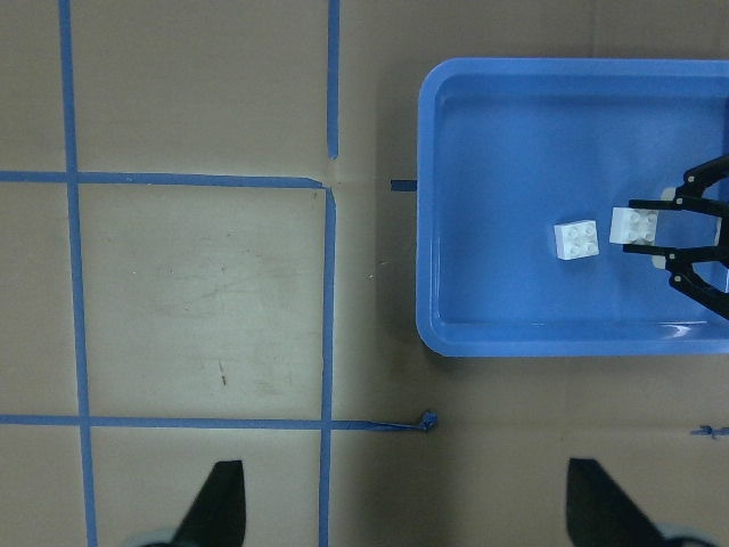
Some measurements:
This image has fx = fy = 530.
Q: lateral delta fingertips to the block at 575,238
Answer in millimetres.
A: right: 178 mm
Q: How far in front of the tool tip does the block at 575,238 sit along the gripper's pointing direction, ignoring sideways offset (millimetres)?
A: 339 mm
Q: Looking at the wrist feed, should the fingers be moved up or down to point at the block at 575,238?
A: up
